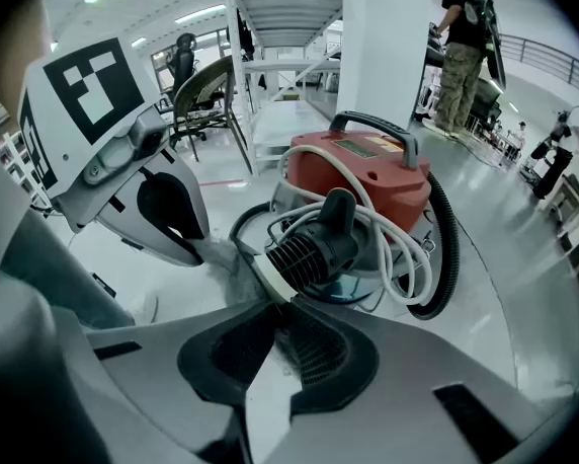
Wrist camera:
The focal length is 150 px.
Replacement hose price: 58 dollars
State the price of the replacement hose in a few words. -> 58 dollars
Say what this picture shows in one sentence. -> A wide-angle view from a gripper shows a red vacuum cleaner with a hose and a pale cord on a shiny floor, with chairs, shelving and people in the background.
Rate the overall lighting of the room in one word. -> Bright
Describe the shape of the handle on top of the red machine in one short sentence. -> The handle is a curved arch.
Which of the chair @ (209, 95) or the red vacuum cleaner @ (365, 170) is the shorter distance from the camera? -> The red vacuum cleaner
